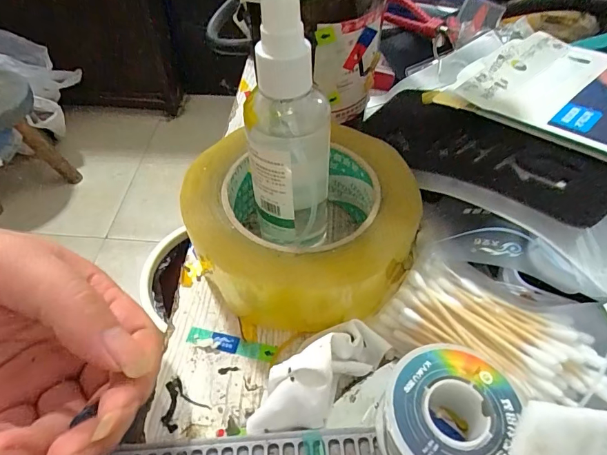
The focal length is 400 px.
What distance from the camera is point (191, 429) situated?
18.4 cm

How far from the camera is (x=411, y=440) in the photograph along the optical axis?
0.487 ft

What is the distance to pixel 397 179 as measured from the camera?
0.702 feet

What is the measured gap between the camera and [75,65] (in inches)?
48.19

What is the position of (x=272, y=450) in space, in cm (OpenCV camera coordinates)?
(-1.3, 9.6, 17.4)

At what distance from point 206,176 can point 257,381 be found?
11.0 cm

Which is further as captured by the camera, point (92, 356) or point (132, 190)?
point (132, 190)

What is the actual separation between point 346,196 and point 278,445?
0.478 feet

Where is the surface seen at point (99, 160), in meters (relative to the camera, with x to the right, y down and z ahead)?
(-0.657, -0.215, 1.300)

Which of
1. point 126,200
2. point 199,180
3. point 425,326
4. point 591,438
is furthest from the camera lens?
point 126,200

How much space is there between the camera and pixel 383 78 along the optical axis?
14.06 inches

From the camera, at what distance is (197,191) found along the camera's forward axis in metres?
0.214

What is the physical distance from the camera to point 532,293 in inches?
7.41

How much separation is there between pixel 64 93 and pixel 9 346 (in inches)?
55.26

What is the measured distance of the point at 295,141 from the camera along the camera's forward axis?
172 millimetres

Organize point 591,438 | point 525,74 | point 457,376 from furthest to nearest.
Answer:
point 525,74 > point 457,376 > point 591,438

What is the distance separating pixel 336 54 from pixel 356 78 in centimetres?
2.9

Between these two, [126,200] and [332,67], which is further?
[126,200]

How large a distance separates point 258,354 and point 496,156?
0.161 m

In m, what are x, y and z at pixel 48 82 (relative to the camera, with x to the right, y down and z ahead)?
(-0.762, -0.434, 1.206)

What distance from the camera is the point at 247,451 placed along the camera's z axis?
0.173 meters

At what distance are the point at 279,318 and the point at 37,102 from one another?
1.289 m
